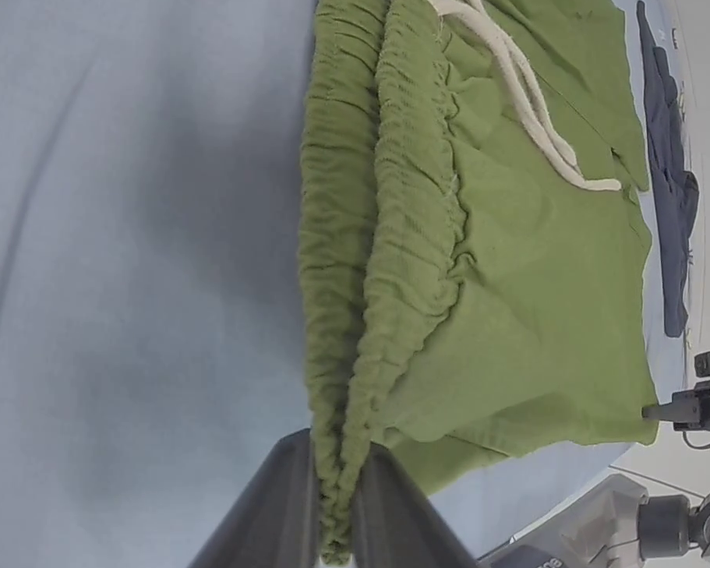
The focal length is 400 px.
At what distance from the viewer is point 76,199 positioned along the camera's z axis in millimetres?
87

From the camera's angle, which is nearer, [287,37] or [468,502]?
[287,37]

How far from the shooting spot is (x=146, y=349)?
4.04 inches

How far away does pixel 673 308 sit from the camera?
0.60m

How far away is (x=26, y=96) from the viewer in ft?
0.25

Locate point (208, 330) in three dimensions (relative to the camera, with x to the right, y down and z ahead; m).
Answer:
(-0.043, 0.014, 0.114)

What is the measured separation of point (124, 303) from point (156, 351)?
0.02 metres

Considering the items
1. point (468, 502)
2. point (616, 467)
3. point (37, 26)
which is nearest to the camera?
point (37, 26)

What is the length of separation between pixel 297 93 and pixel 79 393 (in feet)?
0.38

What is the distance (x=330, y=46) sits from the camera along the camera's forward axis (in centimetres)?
10.9

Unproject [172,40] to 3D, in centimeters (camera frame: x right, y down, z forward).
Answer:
(-5.3, -7.0, 9.8)

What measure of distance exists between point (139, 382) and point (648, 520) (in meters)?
0.60

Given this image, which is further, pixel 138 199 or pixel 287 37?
pixel 287 37

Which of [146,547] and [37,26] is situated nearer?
[37,26]

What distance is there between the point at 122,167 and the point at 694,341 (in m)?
1.16

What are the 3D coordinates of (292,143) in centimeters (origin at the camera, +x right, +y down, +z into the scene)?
(-2.1, -4.7, 12.8)

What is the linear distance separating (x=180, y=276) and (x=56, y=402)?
0.05 meters

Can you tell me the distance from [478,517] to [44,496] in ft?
0.75

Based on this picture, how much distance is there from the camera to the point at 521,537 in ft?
1.02

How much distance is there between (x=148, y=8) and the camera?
91 mm

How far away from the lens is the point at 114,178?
93 millimetres

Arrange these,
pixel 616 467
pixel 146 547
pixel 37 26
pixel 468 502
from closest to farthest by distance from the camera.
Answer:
pixel 37 26 < pixel 146 547 < pixel 468 502 < pixel 616 467

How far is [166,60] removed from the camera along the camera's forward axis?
0.10 m
